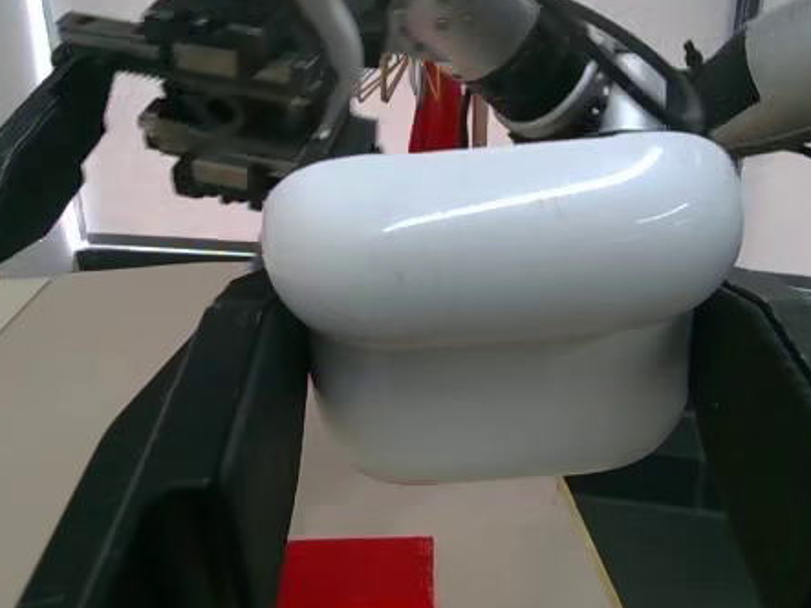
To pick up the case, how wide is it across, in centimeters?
4.5 centimeters

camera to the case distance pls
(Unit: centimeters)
7.5 centimeters

